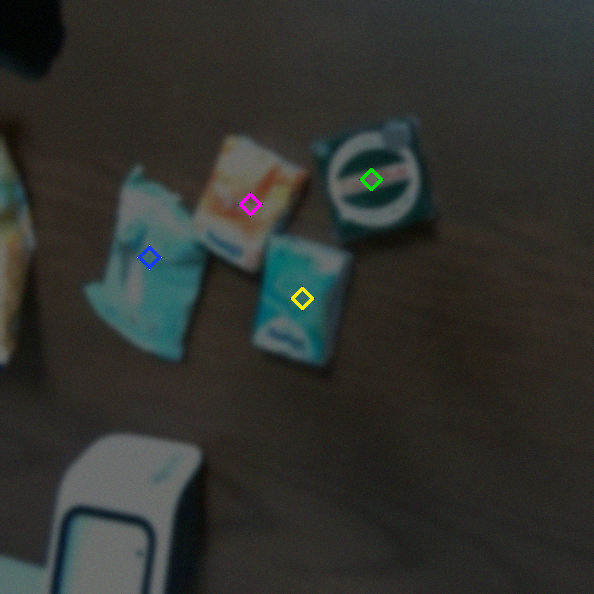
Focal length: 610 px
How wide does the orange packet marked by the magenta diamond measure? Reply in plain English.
It's about 5.5 cm across.

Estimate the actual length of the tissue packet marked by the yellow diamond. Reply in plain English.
It's about 7.6 cm long.

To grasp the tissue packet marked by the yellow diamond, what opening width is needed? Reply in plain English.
Maybe 5.3 cm.

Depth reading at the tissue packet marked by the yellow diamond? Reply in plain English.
The depth is 37.7 cm.

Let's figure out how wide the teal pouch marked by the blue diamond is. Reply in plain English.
The teal pouch marked by the blue diamond: about 6.1 cm.

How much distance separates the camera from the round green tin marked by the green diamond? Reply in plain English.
Roughly 36.3 cm.

